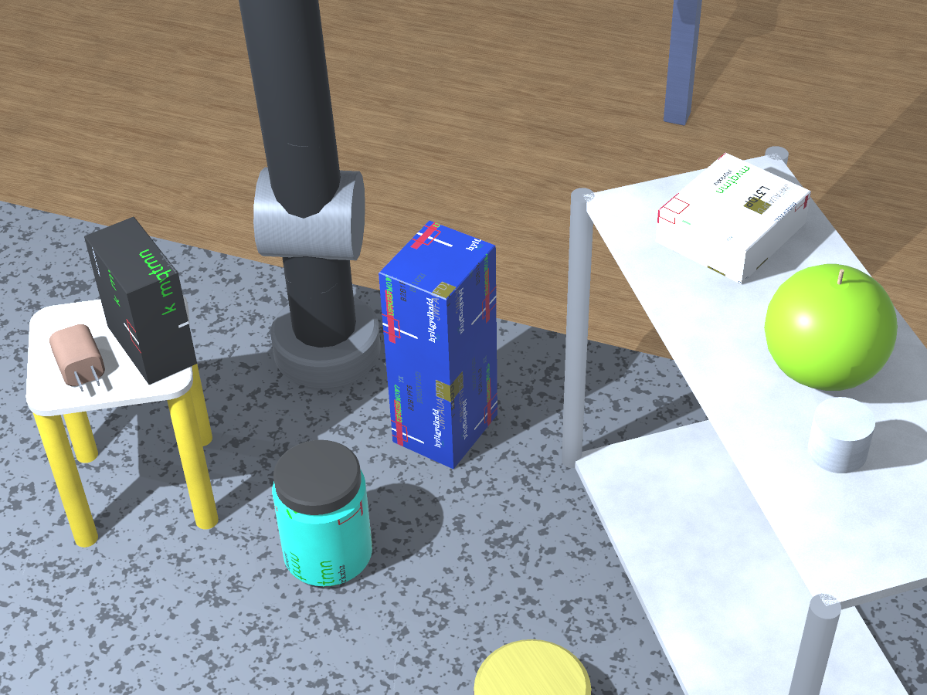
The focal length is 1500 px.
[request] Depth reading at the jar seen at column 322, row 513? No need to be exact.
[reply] 113 cm
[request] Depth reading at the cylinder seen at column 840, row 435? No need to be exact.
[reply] 87 cm
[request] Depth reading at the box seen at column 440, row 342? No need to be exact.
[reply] 118 cm
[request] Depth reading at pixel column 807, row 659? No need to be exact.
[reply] 84 cm
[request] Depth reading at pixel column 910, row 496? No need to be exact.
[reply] 87 cm
